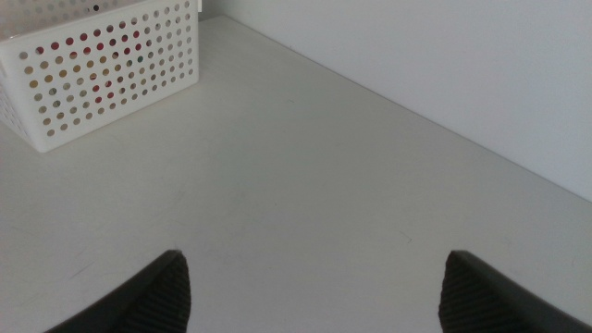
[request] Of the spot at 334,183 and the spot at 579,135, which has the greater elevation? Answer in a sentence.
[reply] It's the spot at 579,135.
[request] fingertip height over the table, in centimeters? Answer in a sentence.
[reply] I'd estimate 22.7 centimetres.
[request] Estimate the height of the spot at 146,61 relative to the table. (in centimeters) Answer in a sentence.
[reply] Its height is 7.2 centimetres.
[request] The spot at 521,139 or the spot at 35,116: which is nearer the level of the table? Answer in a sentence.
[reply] It's the spot at 521,139.
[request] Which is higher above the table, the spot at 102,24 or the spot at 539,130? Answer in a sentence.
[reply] The spot at 102,24 is higher.
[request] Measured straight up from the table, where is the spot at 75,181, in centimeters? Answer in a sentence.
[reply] Its height is 0.0 centimetres.
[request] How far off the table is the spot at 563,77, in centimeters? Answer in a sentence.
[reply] It's 12.7 centimetres up.
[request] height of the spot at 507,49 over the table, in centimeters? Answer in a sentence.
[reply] Its height is 13.4 centimetres.
